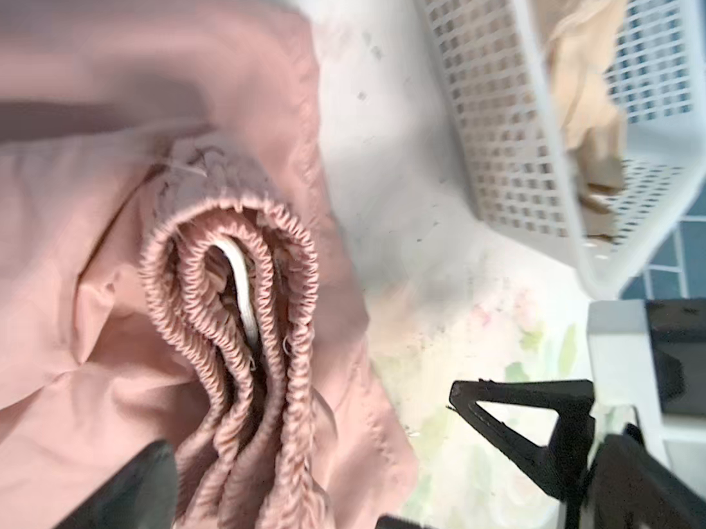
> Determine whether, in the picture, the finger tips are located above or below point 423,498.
above
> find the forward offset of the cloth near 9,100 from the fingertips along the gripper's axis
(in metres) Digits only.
0.102
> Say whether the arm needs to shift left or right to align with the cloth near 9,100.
left
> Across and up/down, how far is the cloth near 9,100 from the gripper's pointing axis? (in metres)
0.139 to the left, 0.048 up
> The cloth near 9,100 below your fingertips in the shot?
no
